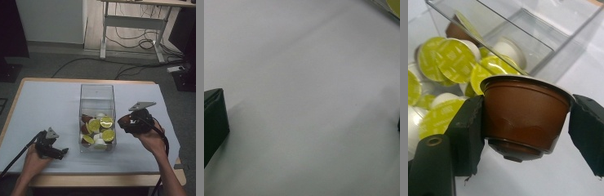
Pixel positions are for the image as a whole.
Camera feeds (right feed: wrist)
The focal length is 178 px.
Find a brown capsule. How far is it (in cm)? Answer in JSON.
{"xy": [523, 118], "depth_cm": 7.7}
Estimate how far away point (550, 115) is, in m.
0.080
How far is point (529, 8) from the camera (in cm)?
36.6
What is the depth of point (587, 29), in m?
0.215
